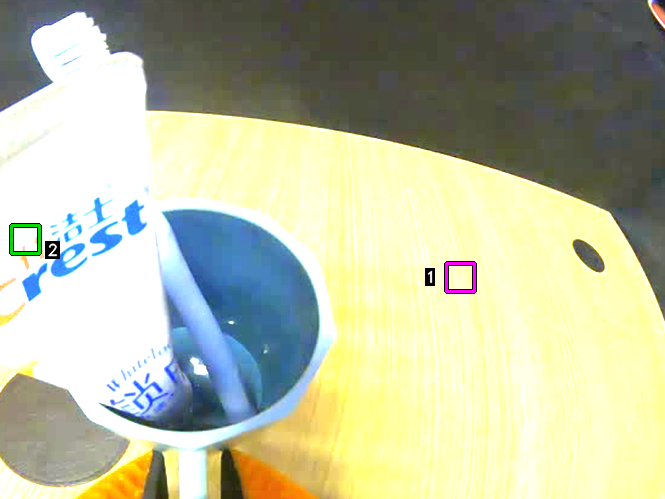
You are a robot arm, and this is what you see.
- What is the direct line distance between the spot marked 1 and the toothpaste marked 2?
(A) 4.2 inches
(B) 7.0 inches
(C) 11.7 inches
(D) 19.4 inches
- C
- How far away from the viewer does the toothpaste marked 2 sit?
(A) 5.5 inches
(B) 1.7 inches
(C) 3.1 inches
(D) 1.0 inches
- B
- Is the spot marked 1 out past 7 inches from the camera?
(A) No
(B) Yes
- B
